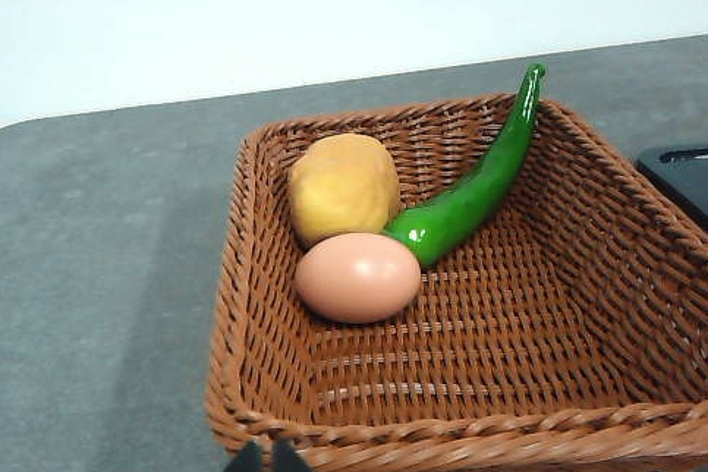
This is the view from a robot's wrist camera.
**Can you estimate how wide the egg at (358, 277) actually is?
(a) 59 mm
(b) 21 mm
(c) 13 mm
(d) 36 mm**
a

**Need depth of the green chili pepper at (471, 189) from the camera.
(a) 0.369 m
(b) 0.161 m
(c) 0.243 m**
a

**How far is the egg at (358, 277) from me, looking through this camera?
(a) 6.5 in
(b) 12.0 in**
b

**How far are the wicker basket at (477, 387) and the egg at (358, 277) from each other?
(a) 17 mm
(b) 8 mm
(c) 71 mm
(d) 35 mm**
c

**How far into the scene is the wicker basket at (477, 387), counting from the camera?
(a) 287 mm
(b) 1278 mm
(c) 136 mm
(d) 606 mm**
a

